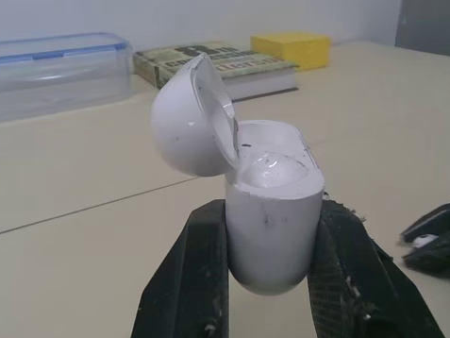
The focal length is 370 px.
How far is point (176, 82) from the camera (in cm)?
6.9
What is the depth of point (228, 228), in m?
0.080
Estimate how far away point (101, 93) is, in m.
0.462
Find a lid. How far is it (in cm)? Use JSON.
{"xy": [193, 124], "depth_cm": 6.6}
